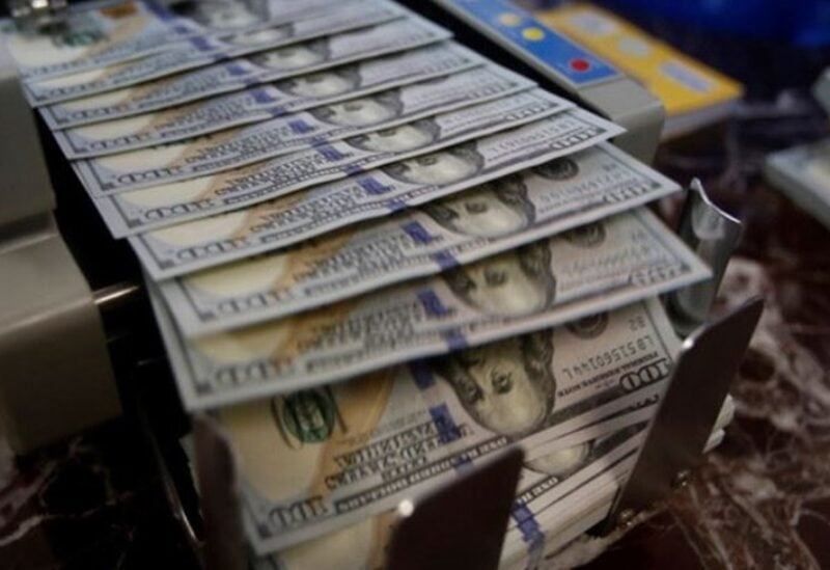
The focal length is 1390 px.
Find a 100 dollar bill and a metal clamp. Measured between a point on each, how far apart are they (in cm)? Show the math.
100 dollar bill: pixel (430, 314), depth ≈ 39.5 cm
Metal clamp: pixel (682, 417), depth ≈ 39.7 cm
Gap in the image plane ≈ 7.8 cm
Depth gap = 39.7 - 39.5 = 0.2 cm
Straight-line distance = √(gap in the image plane² + depth gap²) = √(7.8² + 0.2²) = 7.8 cm
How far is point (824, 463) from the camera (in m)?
0.479
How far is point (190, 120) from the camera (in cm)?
45.8
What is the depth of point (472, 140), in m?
0.446
